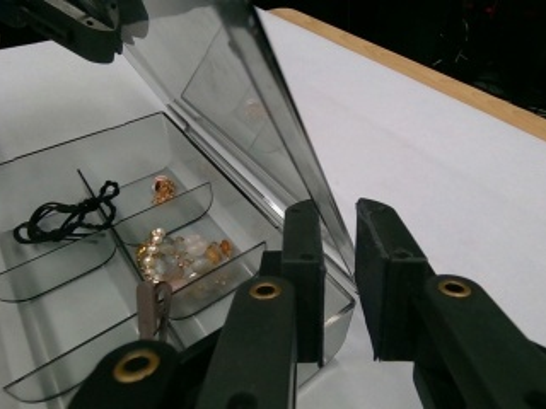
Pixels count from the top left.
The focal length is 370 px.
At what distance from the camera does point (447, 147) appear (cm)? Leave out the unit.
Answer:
29.2
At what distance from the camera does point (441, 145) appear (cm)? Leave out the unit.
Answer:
29.3
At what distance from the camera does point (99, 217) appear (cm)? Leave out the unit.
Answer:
22.2
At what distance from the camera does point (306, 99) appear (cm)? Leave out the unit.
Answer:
35.0
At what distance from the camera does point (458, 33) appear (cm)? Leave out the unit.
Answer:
158.6
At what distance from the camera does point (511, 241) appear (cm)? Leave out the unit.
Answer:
22.0
